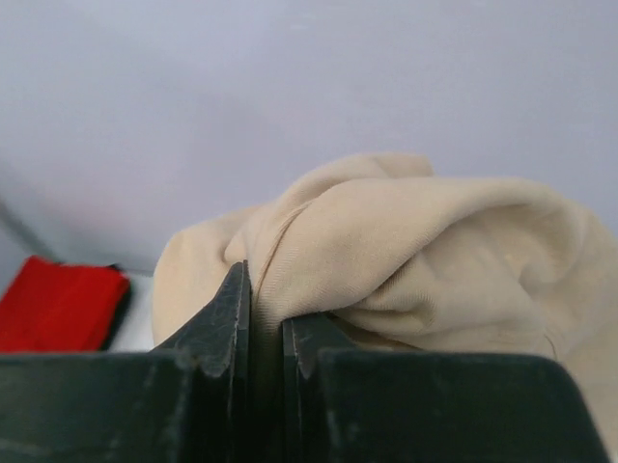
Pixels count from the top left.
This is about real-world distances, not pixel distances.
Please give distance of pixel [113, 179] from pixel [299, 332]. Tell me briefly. Approximately 25.3 inches.
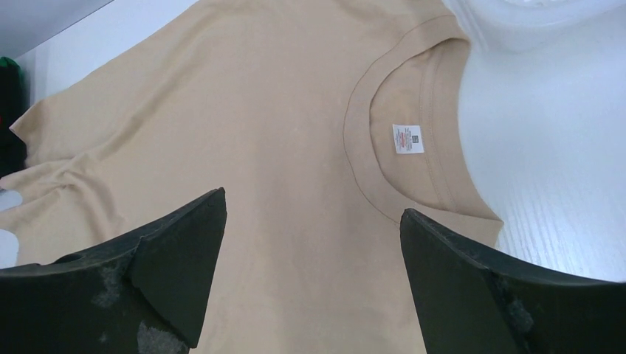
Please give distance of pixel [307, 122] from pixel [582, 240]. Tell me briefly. Approximately 9.7 inches.
